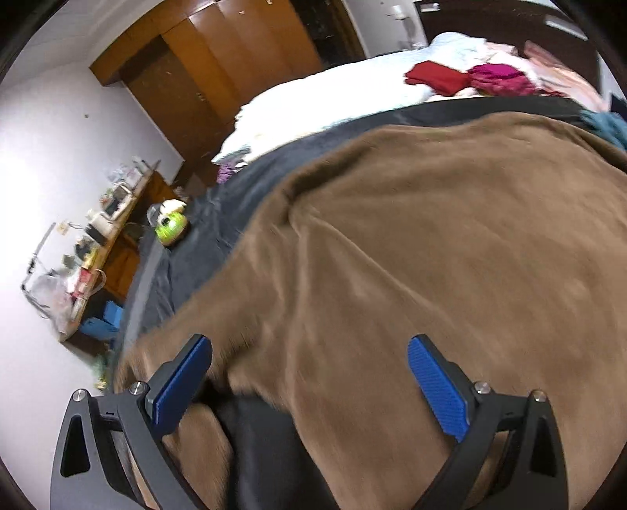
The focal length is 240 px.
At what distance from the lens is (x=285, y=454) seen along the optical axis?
0.14 m

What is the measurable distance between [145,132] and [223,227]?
11.839ft

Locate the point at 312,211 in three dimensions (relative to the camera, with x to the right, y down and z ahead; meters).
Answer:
(0.004, -0.058, 0.243)

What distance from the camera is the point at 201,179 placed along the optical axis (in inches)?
110.97

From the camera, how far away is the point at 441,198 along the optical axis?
0.19m

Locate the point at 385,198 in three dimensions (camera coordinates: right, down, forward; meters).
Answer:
(0.075, -0.067, 0.219)

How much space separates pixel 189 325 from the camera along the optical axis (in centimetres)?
18.9

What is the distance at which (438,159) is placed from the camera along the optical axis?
0.21 m

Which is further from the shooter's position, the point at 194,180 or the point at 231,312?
the point at 194,180

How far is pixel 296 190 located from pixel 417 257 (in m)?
0.15

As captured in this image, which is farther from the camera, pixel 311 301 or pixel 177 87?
pixel 177 87

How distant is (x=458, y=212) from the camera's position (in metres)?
0.18

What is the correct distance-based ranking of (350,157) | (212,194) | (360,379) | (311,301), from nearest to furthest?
(360,379) < (311,301) < (350,157) < (212,194)

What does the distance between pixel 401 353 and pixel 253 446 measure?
0.14m

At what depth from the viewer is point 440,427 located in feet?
0.34

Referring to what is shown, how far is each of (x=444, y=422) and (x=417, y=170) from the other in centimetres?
22.9

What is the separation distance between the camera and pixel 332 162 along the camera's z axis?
0.859ft

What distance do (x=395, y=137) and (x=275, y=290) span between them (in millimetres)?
228

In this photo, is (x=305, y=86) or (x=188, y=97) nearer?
(x=305, y=86)

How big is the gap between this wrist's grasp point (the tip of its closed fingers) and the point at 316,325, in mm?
41

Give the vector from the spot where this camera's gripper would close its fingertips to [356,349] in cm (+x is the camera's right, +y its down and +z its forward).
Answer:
(3.2, 2.0, 2.2)

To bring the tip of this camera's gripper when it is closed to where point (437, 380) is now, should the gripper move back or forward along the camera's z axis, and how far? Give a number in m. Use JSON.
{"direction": "back", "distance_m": 0.054}

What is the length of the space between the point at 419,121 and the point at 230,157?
0.73m

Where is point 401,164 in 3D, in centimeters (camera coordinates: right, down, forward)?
(10.1, -11.2, 23.1)

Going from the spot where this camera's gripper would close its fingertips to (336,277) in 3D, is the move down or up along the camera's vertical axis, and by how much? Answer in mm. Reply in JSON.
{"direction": "up", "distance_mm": 27}

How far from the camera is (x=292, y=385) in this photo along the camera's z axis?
148 mm

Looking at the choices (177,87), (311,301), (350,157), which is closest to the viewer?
(311,301)
